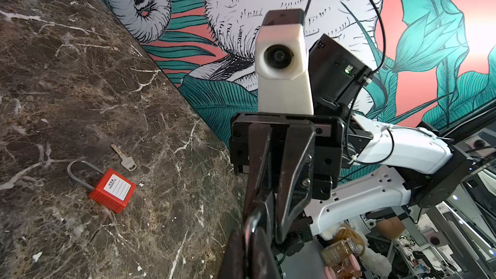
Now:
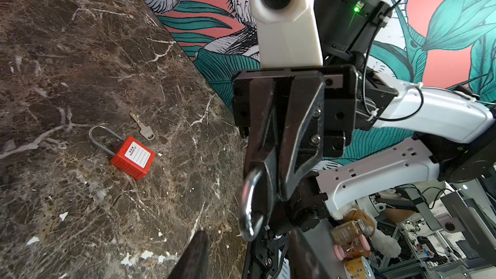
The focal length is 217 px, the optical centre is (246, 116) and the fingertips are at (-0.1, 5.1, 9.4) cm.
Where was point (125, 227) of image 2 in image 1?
[102, 264]
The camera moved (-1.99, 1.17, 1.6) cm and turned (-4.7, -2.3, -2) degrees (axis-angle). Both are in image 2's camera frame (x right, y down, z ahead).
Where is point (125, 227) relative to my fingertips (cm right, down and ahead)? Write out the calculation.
In image 1: (102, 264)
Lens distortion: small
Corrected for the turn = (102, 264) rotated by (4.7, 2.3, 2) degrees = (116, 232)
Shift in x = 116 − 125 = -9 px, too small to triangulate
Estimated depth ≈ 26.0 cm
Right of the camera ≈ -14.5 cm
Down from the camera ≈ 12.5 cm
Offset = (right, down, depth) − fingertips = (-14.5, 12.5, 26.0) − (-0.1, 5.1, 9.4) = (-14.4, 7.4, 16.6) cm
Is that point where the fingertips would close? no
